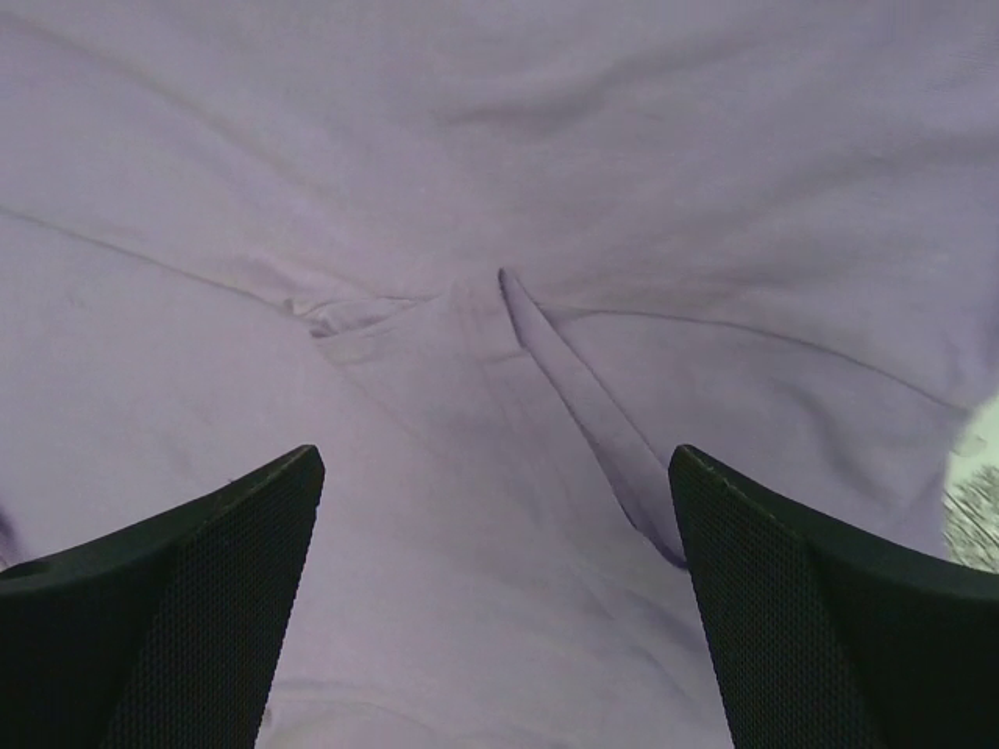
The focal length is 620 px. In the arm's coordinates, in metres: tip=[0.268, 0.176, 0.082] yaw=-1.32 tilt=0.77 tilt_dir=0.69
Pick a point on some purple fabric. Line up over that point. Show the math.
Purple fabric: at (581, 237)
Going straight down, the gripper lands at: (574, 400)
Offset right in the image ≈ 0.002 m
Offset up in the image ≈ 0.055 m
Image right, in the arm's axes = (cos(yaw), sin(yaw)) = (cos(-1.32), sin(-1.32)) = (0.248, -0.969)
Image up, in the arm's axes = (-sin(yaw), cos(yaw)) = (0.969, 0.248)
Move = offset right × image right + offset up × image up = 0.002 × (0.248, -0.969) + 0.055 × (0.969, 0.248) = (0.054, 0.012) m
Goal = tip + move = (0.268, 0.176) + (0.054, 0.012) = (0.322, 0.188) m
Distance to move = √(0.054² + 0.012²) = 0.055 m
Already lined up (within 0.02 m)? 0.055 ≥ 0.02, so no
